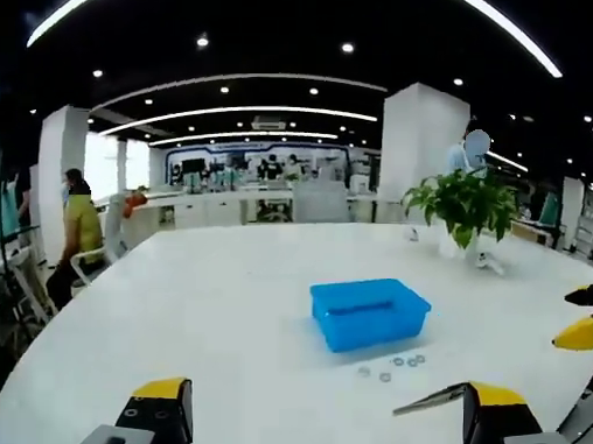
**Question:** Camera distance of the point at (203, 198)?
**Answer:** 2564 mm

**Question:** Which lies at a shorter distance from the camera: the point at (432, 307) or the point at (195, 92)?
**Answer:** the point at (432, 307)

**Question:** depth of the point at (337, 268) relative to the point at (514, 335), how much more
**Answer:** 316 mm

